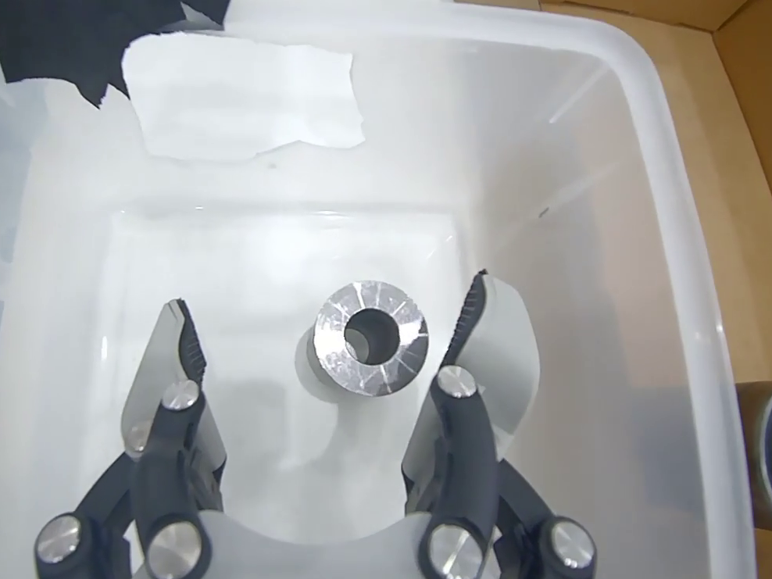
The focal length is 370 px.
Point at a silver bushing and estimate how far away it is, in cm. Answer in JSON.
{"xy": [393, 366], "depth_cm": 11.9}
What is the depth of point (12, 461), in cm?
14.7
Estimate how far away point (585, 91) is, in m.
0.107
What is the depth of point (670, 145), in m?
0.091
